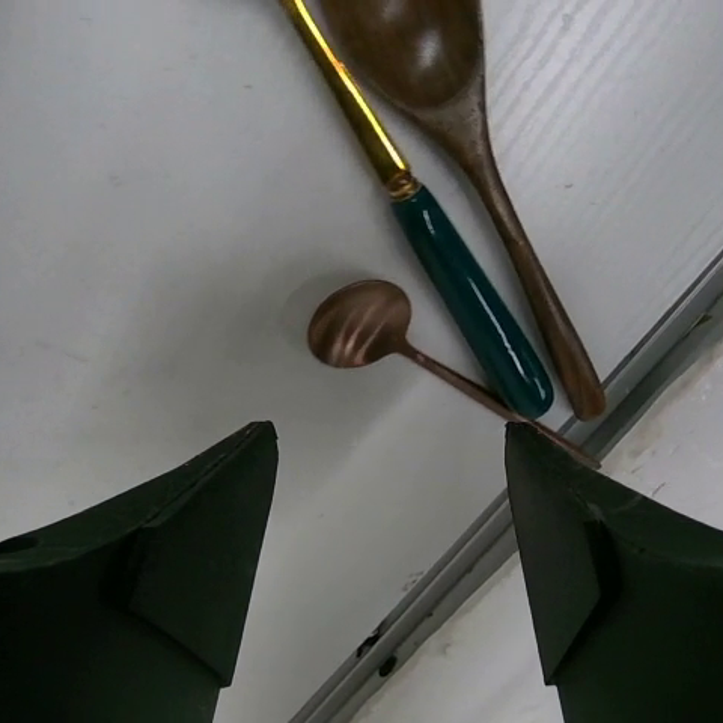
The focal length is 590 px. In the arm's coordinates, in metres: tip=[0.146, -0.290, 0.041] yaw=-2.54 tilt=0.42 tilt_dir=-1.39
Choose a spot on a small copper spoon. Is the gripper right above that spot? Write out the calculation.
Small copper spoon: pixel (357, 324)
Spot straight below the gripper: (372, 378)
Error right in the image ~ -0.004 m
Error up in the image ~ 0.022 m
Image right, in the arm's axes = (cos(yaw), sin(yaw)) = (cos(-2.54), sin(-2.54)) = (-0.824, -0.566)
Image up, in the arm's axes = (-sin(yaw), cos(yaw)) = (0.566, -0.824)
Move = error right * image right + error up * image up = -0.004 * (-0.824, -0.566) + 0.022 * (0.566, -0.824) = (0.016, -0.016) m
Goal = tip + move = (0.146, -0.290) + (0.016, -0.016) = (0.162, -0.306) m
Length of the move = sqrt(0.016**2 + (-0.016)**2) = 0.023 m
Lined up (within 0.02 m)? 0.023 >= 0.02, so no
